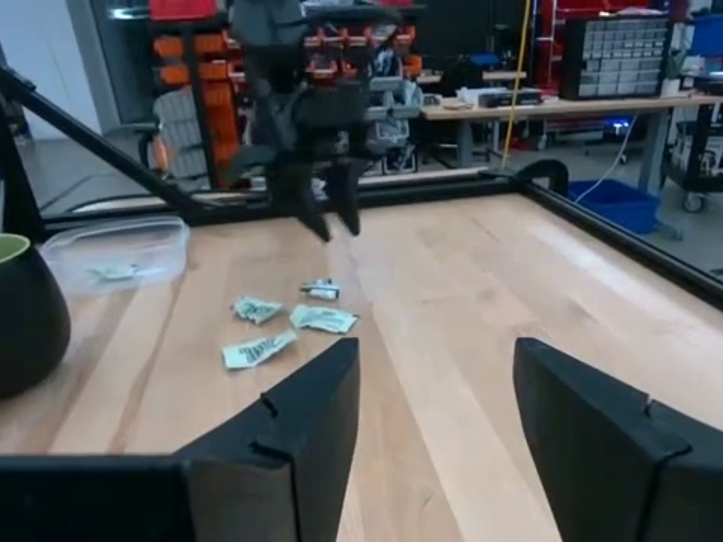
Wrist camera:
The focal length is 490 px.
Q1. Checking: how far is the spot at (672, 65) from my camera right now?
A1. approximately 258 centimeters

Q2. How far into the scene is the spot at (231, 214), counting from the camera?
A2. approximately 71 centimeters

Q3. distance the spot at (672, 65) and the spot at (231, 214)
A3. approximately 287 centimeters

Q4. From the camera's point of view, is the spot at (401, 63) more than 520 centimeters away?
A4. no

